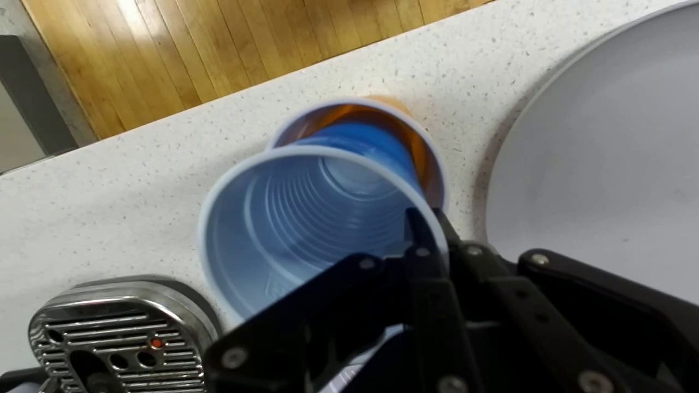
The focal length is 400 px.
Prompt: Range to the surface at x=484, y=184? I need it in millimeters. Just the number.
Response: 301

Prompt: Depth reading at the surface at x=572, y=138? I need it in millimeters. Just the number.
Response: 277

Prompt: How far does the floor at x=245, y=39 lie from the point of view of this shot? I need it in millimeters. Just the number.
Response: 1114

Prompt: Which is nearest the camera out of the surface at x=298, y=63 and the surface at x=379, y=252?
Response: surface at x=379, y=252

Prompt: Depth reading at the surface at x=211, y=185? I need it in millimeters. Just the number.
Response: 341

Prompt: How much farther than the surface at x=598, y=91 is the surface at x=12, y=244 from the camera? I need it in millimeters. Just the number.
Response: 140

